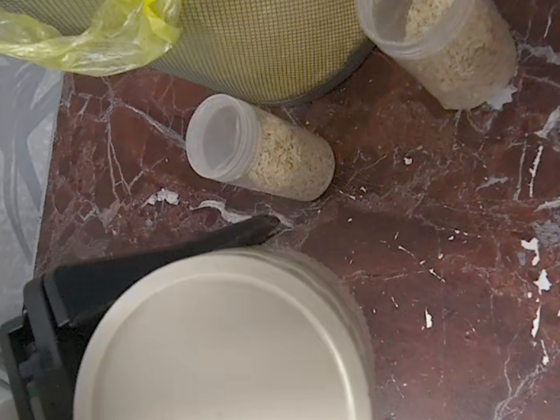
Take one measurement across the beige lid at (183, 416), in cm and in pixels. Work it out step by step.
Real span ≈ 7.8 cm
Edge pixels: (74, 418), (371, 415)
Span in pixels = √((371 − 74)² + (418 − 415)²) = 297 px
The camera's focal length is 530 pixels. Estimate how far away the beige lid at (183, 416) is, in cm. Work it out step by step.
Distance from the camera = focal length × real span ÷ span in pixels = 530 × 7.8 ÷ 297 = 13.9 cm
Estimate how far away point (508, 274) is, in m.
0.367
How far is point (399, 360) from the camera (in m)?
0.404
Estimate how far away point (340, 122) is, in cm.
45.1
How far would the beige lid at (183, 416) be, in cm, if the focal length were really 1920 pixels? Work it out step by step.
Distance from the camera = focal length × real span ÷ span in pixels = 1920 × 7.8 ÷ 297 = 50.4 cm
